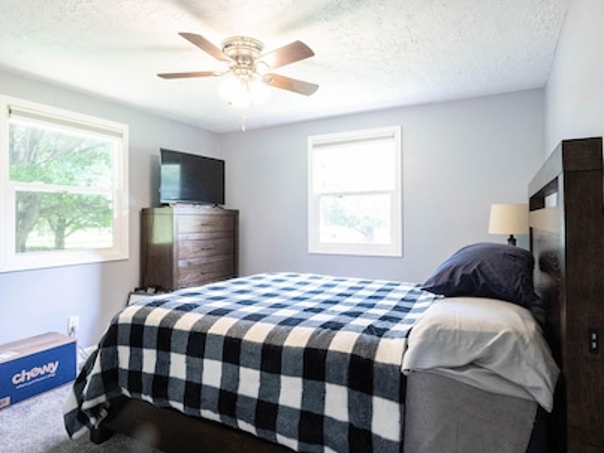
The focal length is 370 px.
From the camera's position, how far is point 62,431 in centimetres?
226

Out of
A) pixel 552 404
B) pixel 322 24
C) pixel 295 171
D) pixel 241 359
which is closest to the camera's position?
pixel 552 404

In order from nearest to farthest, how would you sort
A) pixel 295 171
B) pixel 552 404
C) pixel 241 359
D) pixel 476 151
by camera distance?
pixel 552 404, pixel 241 359, pixel 476 151, pixel 295 171

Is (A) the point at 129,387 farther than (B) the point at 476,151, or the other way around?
(B) the point at 476,151

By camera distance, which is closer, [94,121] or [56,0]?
[56,0]

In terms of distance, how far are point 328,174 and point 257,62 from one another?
79.8 inches

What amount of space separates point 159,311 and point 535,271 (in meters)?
2.03

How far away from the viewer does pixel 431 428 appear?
4.18 feet

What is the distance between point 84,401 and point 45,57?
2.28 meters

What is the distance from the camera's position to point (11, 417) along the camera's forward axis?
2.42 m

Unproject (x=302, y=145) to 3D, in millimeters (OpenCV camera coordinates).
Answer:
(20, -934, 4214)

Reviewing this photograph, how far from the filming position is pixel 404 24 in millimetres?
2112

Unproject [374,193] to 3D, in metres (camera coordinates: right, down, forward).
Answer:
(0.77, -0.35, 3.85)

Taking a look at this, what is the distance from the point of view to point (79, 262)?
3370mm

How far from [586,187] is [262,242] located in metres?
3.71

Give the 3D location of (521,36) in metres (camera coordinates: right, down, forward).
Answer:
(1.38, -1.19, 2.23)

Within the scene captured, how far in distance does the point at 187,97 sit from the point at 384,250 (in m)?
2.41

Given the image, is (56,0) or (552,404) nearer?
(552,404)

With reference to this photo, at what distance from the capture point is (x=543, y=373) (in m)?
1.14

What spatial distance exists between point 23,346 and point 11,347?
0.07m

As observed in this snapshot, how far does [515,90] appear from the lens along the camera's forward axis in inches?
124

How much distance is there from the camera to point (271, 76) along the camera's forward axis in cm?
228

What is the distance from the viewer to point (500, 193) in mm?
3245
